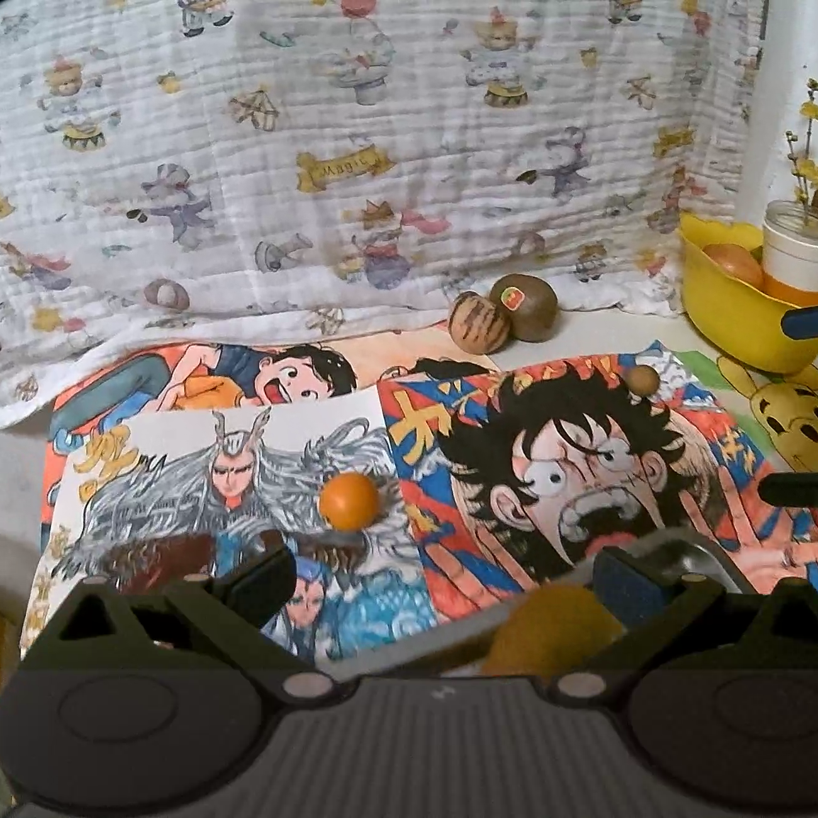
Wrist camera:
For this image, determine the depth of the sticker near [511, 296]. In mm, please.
approximately 380 mm
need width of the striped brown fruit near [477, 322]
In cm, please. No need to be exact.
approximately 5 cm
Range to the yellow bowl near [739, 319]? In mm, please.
approximately 360 mm
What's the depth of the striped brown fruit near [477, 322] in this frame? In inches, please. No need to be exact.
approximately 14 in
